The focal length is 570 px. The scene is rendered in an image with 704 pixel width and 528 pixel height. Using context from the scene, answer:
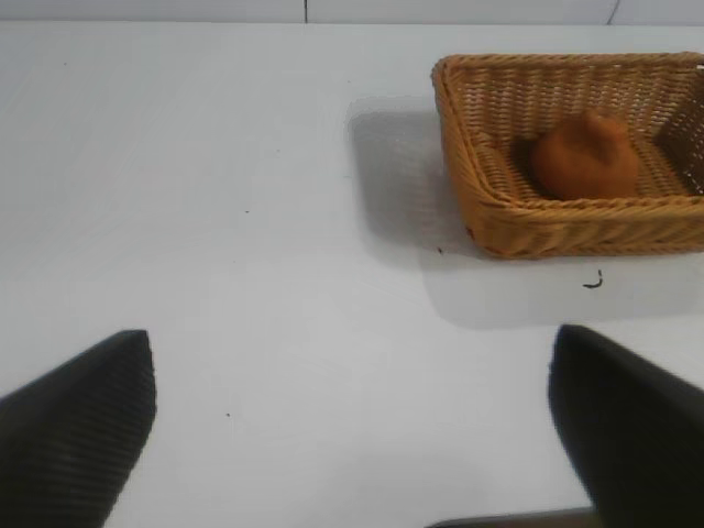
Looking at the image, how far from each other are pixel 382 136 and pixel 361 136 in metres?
0.02

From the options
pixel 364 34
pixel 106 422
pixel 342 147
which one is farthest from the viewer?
pixel 364 34

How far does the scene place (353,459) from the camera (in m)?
0.36

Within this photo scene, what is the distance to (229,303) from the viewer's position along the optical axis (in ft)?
1.41

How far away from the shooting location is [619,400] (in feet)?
0.32

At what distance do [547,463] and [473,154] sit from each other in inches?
8.61

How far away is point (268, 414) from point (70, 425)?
30.0cm

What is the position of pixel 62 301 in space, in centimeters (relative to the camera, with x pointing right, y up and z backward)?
(-21.7, -3.8, -41.9)

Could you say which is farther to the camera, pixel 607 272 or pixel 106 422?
pixel 607 272

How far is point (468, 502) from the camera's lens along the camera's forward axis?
13.98 inches

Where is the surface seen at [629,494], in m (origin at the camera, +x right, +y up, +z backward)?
(0.045, -0.041, -0.095)

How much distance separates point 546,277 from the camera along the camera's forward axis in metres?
0.47

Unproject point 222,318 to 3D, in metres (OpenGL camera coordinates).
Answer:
(-0.101, -0.051, -0.421)

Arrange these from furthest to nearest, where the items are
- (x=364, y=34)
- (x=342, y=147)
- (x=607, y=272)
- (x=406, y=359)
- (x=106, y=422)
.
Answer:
(x=364, y=34) → (x=342, y=147) → (x=607, y=272) → (x=406, y=359) → (x=106, y=422)

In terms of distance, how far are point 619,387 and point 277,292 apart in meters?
0.36

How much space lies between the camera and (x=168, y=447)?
1.183 feet

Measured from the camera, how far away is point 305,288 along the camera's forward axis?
0.44m

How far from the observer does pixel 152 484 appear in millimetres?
346

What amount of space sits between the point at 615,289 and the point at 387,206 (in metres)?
0.20

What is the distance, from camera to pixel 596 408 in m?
0.10

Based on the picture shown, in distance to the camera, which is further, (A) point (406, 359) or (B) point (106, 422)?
(A) point (406, 359)

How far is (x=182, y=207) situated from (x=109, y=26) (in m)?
0.30

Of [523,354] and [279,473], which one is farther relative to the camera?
[523,354]
